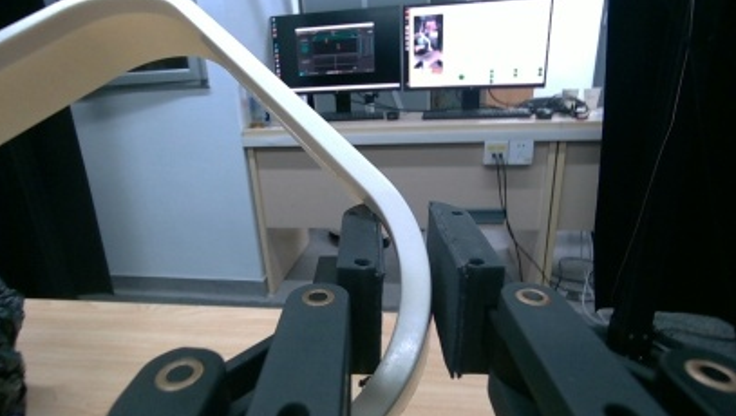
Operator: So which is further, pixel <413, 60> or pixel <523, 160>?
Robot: Pixel <413, 60>.
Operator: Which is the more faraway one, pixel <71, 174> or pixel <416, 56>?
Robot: Pixel <416, 56>.
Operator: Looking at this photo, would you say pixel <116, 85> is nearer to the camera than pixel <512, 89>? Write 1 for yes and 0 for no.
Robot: 1
